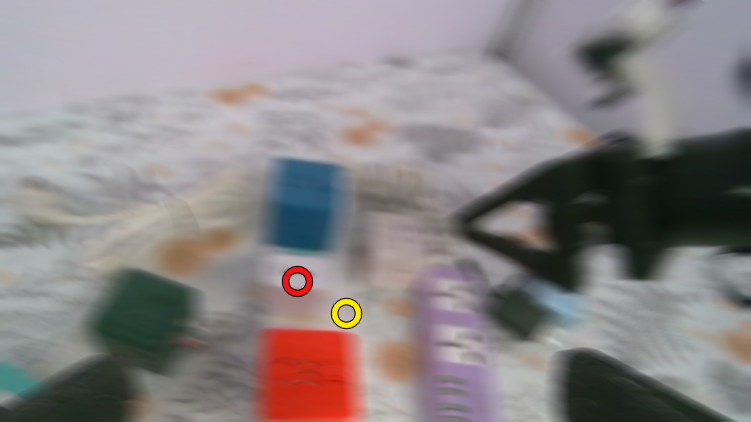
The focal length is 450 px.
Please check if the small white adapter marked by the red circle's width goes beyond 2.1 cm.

yes

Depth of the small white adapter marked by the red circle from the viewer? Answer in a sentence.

The distance from the camera to the small white adapter marked by the red circle is 34.1 cm.

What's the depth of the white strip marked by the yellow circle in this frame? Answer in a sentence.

The white strip marked by the yellow circle is at a depth of 38.9 cm.

